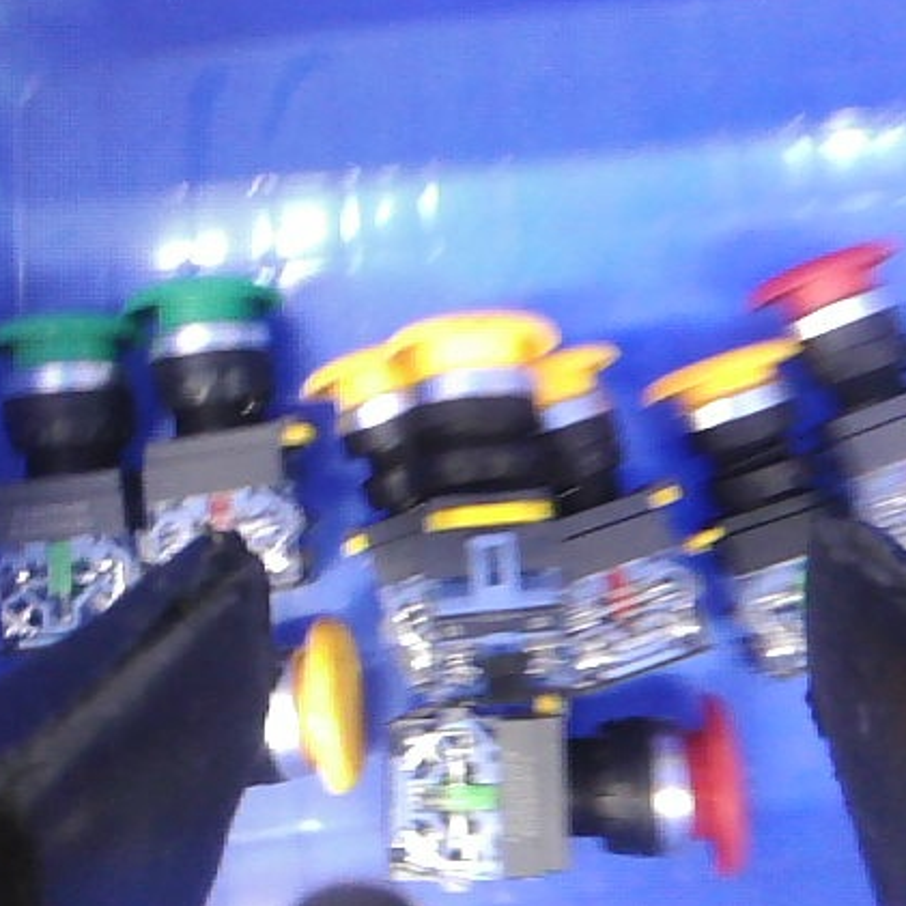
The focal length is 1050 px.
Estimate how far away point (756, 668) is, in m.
0.248
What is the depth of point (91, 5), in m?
0.276
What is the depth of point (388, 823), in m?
0.234
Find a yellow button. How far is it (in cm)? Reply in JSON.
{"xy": [330, 704], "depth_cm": 23.2}
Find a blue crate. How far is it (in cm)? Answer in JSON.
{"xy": [485, 166], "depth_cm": 29.4}
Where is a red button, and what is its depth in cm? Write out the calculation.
Location: (711, 788)
Edge pixels: (690, 787), (748, 781)
Apparent span = sqrt((748 - 690)^2 + (787 - 781)^2) = 58 px
Real span ≈ 1.3 cm
Depth = focal length * real span / apparent span = 1050 * 1.3 / 58 = 23.5 cm
